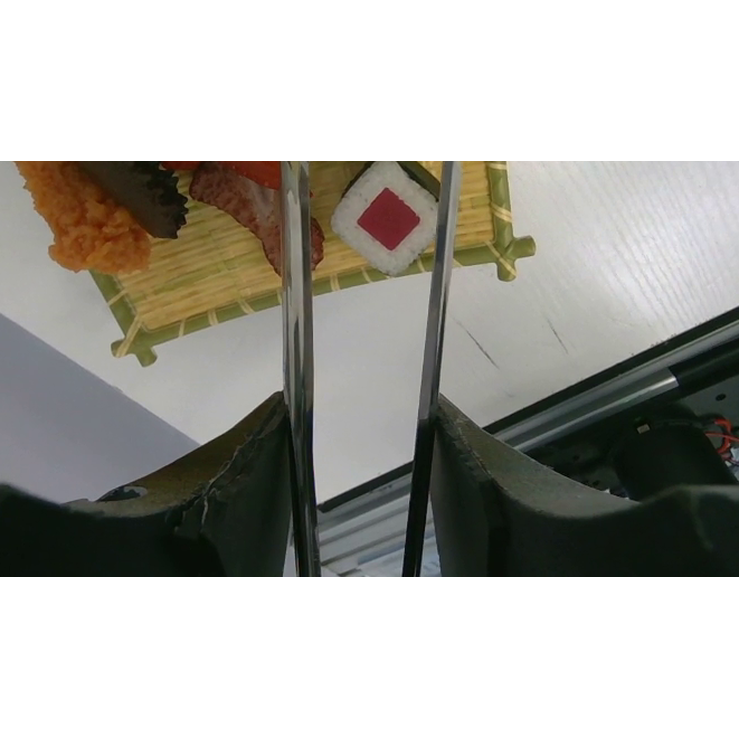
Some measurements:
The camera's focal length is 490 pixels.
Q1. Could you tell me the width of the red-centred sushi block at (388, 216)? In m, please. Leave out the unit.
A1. 0.042

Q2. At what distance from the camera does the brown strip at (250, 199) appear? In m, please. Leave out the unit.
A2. 0.220

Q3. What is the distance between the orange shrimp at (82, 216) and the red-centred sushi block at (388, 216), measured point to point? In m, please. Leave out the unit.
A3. 0.129

